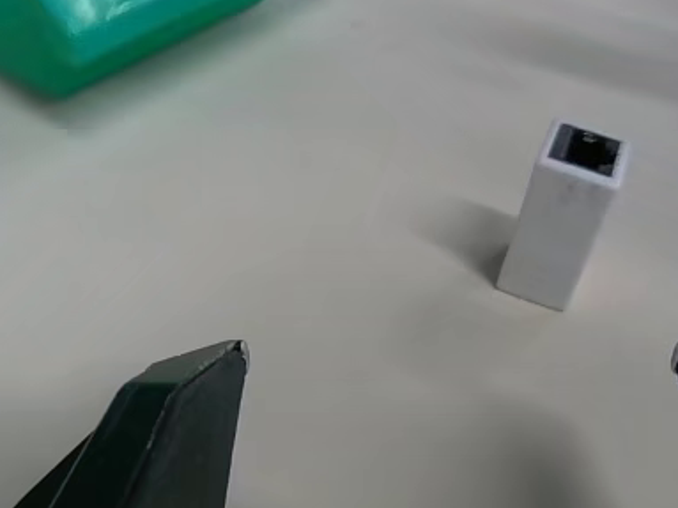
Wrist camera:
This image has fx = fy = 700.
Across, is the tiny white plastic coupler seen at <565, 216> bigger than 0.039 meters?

No

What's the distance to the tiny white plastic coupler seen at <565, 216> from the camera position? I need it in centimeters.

14

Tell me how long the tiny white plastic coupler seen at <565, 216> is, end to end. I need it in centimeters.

4

